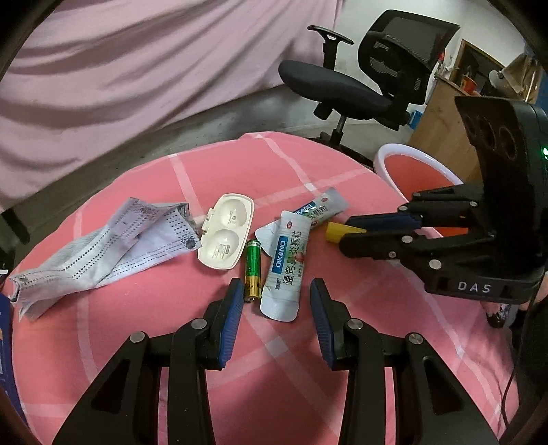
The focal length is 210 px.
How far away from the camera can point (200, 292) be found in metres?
0.11

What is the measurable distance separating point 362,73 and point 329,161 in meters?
1.48

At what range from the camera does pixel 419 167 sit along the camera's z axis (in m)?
0.36

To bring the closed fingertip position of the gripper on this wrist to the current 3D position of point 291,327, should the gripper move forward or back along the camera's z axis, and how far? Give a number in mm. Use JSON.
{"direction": "back", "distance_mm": 24}

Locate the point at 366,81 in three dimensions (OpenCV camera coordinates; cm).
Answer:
(69.8, -113.3, 119.0)

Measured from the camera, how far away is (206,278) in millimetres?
120

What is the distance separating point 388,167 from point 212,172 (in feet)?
1.04

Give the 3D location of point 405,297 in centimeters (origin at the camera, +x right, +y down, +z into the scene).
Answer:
(9.1, 4.6, 12.1)

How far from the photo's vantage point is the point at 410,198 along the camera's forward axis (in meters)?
0.40

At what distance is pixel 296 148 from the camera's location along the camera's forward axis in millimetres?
228

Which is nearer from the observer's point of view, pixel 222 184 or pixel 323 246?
pixel 323 246

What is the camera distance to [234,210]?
14.3 cm

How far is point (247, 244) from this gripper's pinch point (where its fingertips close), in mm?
32

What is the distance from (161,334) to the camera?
0.09m

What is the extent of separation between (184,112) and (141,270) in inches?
33.47

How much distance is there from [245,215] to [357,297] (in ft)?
0.30

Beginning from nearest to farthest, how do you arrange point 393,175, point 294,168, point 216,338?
point 216,338 < point 294,168 < point 393,175

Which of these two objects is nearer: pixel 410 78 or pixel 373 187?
pixel 373 187

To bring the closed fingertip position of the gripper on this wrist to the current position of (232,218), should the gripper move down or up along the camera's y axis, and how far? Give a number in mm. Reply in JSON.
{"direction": "up", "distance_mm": 43}

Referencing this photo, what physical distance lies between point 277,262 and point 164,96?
0.83 metres

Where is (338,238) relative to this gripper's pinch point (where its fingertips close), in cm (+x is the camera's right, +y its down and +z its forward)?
(4.5, -2.9, 1.4)

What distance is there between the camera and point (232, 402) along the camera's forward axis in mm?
73

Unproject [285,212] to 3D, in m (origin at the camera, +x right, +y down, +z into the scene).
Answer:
(0.008, -0.014, 0.156)

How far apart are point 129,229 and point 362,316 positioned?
0.14 metres

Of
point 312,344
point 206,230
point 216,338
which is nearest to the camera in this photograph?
point 216,338

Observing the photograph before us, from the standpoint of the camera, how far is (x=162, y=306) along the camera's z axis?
0.10 meters

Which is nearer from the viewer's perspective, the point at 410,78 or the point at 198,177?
the point at 198,177
